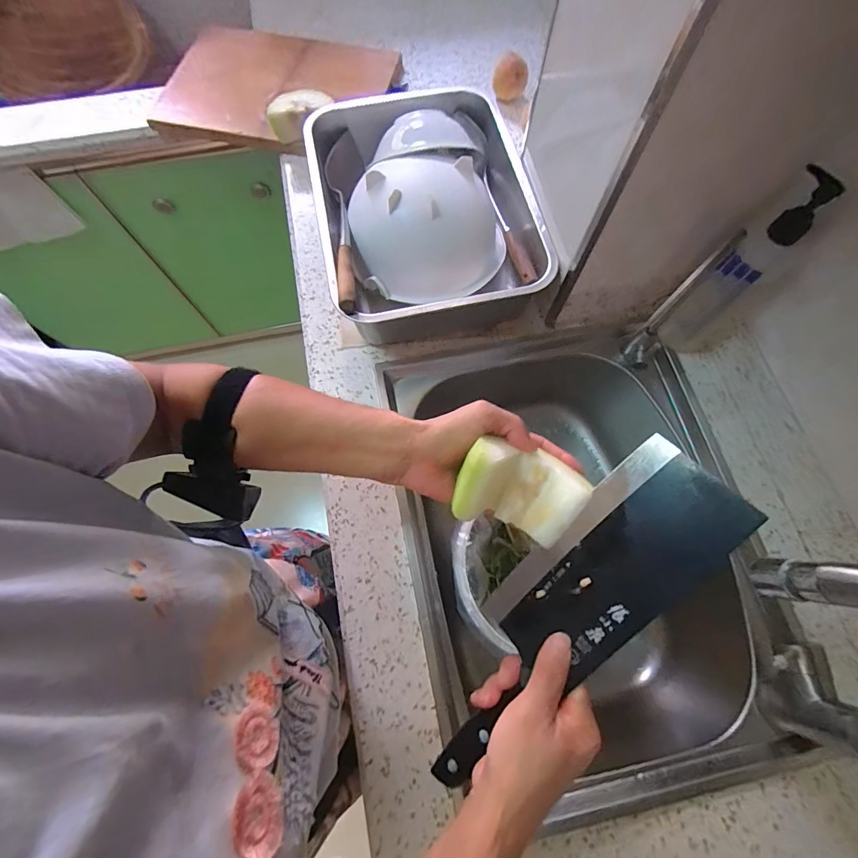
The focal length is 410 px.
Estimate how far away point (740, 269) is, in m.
0.460
